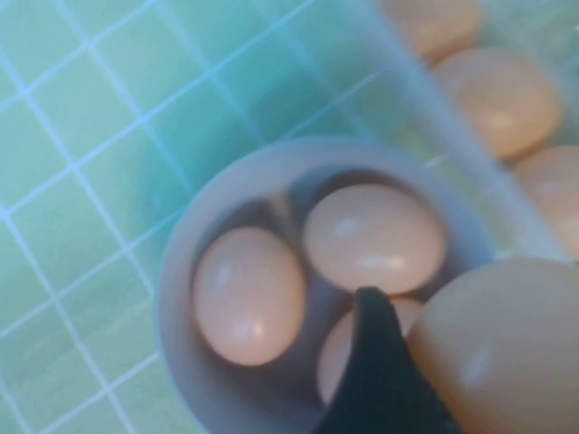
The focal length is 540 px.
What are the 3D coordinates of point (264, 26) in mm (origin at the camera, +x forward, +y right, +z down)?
(268, -9, -96)

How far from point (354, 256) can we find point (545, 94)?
9.4cm

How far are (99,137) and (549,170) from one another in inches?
7.86

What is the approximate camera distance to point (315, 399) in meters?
0.22

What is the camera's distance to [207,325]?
197 millimetres

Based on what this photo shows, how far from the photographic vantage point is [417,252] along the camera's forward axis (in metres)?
0.20

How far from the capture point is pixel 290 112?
0.26m

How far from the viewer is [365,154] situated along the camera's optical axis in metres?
0.21

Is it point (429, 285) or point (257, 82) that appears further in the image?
point (257, 82)

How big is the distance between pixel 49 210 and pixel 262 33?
0.440 feet

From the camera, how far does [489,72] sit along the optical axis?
20.4 centimetres

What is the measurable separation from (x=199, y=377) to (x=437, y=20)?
16.2 cm

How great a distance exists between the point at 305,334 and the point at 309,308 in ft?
0.04

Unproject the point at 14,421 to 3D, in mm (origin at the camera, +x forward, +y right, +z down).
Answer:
(246, -120, 89)

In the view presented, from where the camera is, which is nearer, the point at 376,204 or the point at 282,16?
the point at 376,204

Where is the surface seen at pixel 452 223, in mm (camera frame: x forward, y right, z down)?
(205, 64, 0)

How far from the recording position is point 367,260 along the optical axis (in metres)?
0.20

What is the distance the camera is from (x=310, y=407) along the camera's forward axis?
21.7 centimetres

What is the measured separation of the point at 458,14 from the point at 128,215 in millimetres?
167

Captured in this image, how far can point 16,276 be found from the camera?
261 millimetres

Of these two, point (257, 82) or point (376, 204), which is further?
point (257, 82)
